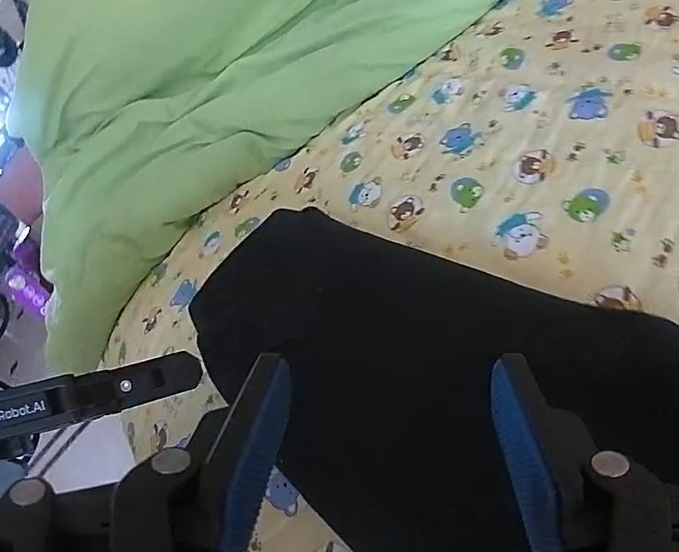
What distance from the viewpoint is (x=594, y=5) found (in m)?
0.330

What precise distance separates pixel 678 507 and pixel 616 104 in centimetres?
28.5

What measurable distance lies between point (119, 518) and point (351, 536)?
155 mm

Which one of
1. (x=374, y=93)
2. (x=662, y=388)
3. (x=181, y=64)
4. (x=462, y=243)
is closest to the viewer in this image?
(x=662, y=388)

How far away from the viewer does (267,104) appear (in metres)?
0.468

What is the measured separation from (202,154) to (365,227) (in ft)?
0.725

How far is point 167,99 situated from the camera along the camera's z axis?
1.826ft

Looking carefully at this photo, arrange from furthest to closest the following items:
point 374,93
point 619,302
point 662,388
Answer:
point 374,93 → point 619,302 → point 662,388

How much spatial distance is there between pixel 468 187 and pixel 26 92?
0.586 m

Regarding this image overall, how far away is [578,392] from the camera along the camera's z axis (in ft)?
0.574

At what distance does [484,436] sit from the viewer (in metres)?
0.187

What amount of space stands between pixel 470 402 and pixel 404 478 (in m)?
0.042

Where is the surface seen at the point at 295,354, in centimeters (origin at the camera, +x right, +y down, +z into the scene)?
(-2.3, 4.1, 26.3)

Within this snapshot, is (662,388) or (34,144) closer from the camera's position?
(662,388)

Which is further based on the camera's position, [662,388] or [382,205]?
[382,205]

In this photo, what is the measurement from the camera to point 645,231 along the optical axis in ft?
0.738

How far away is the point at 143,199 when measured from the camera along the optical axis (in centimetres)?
48.4

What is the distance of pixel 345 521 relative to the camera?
0.201 meters

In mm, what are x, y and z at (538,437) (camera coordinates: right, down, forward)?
(34, 29, 82)

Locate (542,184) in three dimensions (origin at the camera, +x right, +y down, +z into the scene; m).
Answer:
(0.121, -0.054, 0.283)

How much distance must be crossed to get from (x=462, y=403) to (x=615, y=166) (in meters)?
0.168

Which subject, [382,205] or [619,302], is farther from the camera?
[382,205]

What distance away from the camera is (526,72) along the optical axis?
0.346 meters
